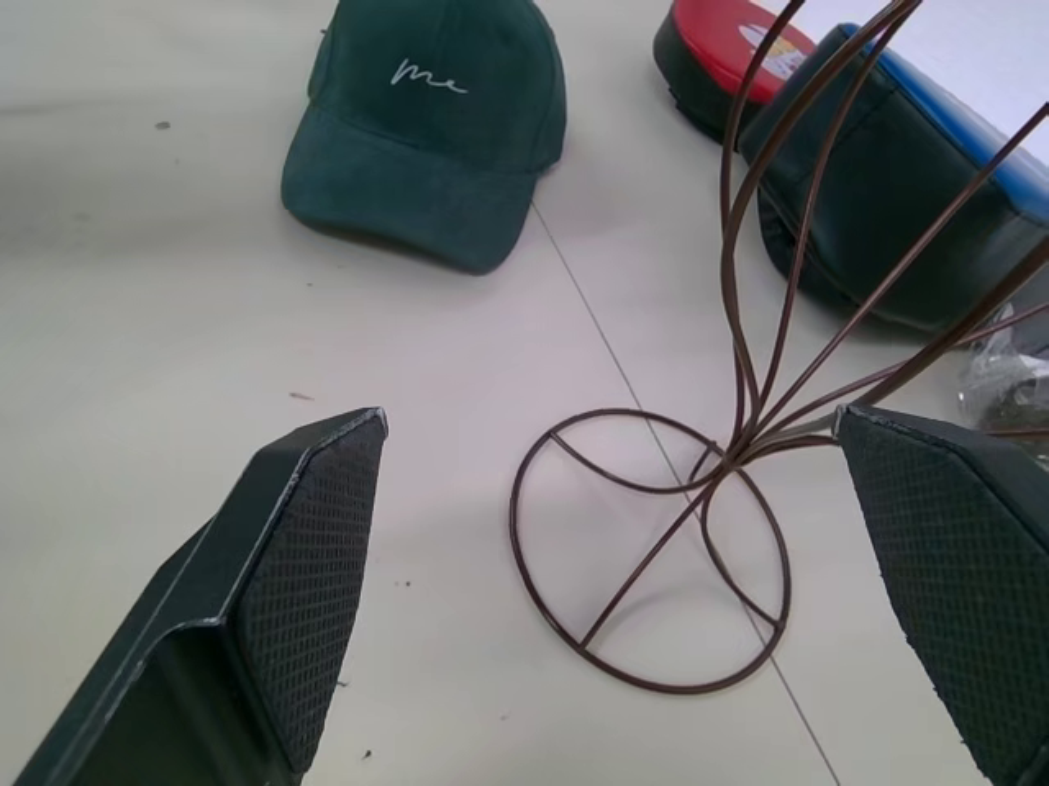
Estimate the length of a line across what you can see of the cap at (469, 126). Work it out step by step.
Real size ≈ 18.7 cm
Edges: (310, 79), (560, 154)
Apparent size = √((560 - 310)² + (154 - 79)²) = 261 px
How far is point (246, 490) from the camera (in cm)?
7.0
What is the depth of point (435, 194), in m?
0.405
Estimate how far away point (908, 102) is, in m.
0.407
